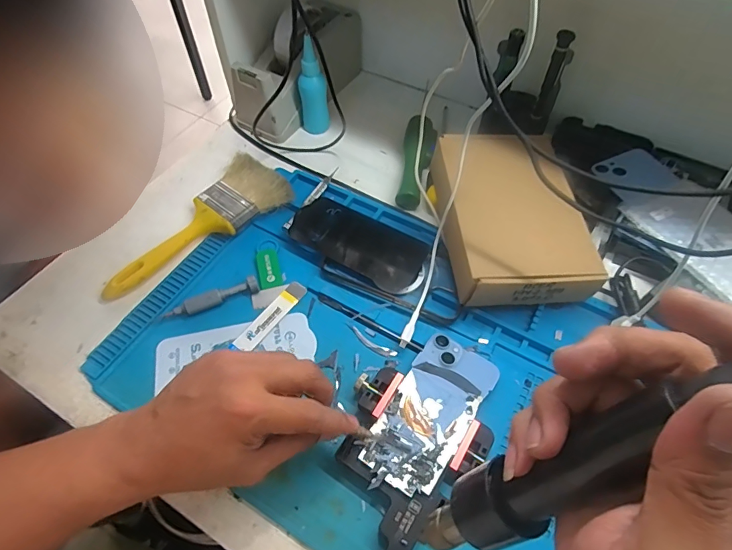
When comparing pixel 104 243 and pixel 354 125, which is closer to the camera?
pixel 104 243

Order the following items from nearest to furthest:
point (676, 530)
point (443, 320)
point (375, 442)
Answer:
point (676, 530) → point (375, 442) → point (443, 320)

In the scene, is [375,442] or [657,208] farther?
[657,208]

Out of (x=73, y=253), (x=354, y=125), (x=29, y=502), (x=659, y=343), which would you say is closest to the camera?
(x=659, y=343)

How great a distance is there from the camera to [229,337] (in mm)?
417

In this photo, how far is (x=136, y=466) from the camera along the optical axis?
0.879 ft

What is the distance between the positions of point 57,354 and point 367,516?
32.6cm

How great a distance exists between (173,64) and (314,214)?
1.667 m

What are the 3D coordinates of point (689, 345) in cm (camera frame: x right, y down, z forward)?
(12.9, 2.8, 17.4)

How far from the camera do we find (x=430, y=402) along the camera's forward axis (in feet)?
1.194

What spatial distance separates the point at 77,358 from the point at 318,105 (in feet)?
1.303

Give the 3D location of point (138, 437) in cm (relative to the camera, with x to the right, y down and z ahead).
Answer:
(-14.5, 10.4, 27.7)

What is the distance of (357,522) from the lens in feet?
1.098

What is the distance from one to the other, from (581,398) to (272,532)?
10.23 inches

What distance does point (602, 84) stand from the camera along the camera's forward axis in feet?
1.730

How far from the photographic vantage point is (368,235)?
46.2 cm

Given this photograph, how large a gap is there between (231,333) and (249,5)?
39.8cm

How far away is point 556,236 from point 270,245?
293 mm

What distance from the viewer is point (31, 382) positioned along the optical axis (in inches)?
15.87

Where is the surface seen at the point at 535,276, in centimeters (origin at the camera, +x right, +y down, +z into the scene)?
(15.0, 0.1, 38.4)

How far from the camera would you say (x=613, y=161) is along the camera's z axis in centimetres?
50.8

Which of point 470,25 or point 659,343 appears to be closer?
point 659,343

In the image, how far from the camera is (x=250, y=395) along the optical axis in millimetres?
274
